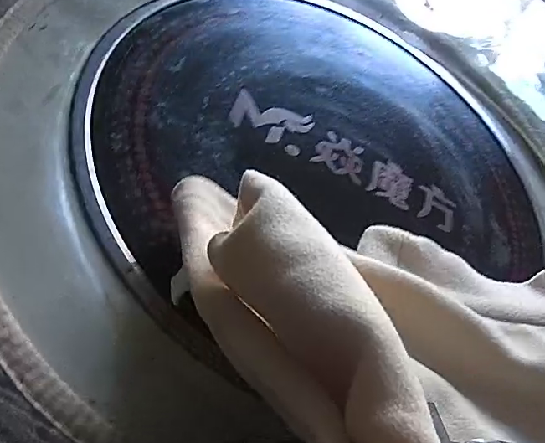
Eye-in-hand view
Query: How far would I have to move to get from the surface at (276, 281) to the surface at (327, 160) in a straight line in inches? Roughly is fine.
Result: 5 inches
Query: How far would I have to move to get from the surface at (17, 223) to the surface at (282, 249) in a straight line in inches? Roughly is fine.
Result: 4 inches
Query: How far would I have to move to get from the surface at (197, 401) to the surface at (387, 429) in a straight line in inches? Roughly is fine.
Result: 3 inches
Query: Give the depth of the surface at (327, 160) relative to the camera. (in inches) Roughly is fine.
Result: 11 inches
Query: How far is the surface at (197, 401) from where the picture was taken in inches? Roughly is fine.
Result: 7 inches
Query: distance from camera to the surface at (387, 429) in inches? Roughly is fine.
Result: 4 inches
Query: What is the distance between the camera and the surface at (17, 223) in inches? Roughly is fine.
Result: 8 inches
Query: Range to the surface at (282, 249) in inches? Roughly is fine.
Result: 5 inches
